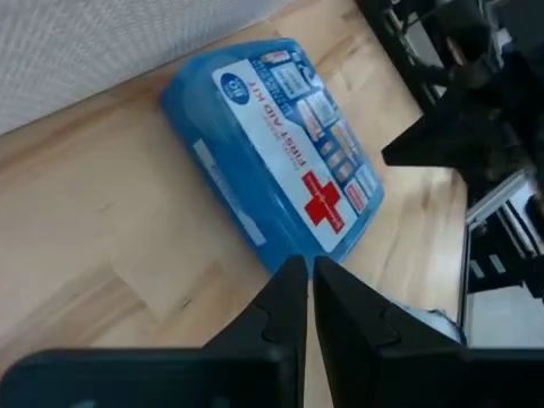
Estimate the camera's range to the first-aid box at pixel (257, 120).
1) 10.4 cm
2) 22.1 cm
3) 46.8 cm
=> 2) 22.1 cm
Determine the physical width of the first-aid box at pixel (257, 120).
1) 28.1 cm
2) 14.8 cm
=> 2) 14.8 cm
